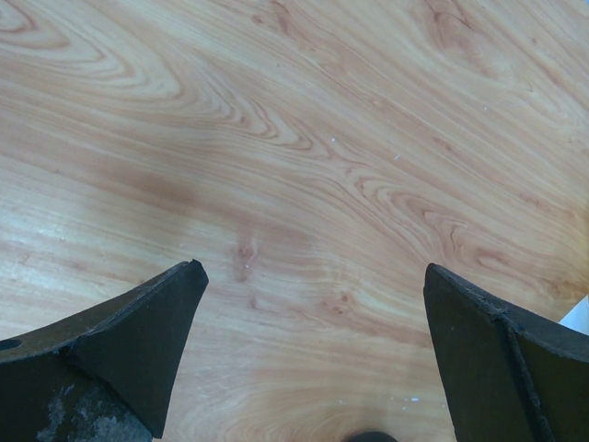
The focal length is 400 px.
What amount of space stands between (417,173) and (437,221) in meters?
0.05

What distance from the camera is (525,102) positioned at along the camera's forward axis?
1.363 feet

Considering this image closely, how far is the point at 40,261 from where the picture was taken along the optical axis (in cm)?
23.4

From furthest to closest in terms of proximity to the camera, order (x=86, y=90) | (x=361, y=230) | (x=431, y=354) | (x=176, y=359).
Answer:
(x=431, y=354) > (x=361, y=230) > (x=86, y=90) > (x=176, y=359)

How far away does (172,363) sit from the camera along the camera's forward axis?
4.90 inches

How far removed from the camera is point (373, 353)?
0.34m

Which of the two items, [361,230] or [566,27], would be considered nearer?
[361,230]

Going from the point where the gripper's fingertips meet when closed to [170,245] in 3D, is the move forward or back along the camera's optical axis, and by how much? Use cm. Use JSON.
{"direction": "forward", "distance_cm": 11.5}

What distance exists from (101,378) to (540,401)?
3.41 inches

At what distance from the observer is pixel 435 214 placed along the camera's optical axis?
36.2 centimetres

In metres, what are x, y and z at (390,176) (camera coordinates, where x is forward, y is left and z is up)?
(0.340, -0.083, 0.038)

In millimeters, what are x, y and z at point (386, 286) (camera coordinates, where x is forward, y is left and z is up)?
(340, -80, -57)

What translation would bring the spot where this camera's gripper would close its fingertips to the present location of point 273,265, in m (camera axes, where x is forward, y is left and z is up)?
(0.146, 0.021, -0.014)

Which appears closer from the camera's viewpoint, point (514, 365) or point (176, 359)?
point (514, 365)

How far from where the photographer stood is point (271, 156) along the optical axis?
0.962 feet

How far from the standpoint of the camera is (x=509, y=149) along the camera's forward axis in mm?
405

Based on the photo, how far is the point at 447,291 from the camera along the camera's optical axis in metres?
0.12

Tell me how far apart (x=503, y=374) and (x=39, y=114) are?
26.1cm

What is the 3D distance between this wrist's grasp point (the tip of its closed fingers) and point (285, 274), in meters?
0.15

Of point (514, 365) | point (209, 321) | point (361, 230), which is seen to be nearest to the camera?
point (514, 365)

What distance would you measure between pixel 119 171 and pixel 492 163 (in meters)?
0.34

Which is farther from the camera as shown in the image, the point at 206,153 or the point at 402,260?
the point at 402,260

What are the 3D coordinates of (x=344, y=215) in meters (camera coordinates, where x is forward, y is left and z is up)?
(0.321, -0.041, 0.005)

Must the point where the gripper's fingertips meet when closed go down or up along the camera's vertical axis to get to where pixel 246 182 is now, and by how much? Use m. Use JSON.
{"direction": "up", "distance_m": 0.046}

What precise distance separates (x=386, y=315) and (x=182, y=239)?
18.3 centimetres

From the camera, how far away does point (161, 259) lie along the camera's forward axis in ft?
0.86
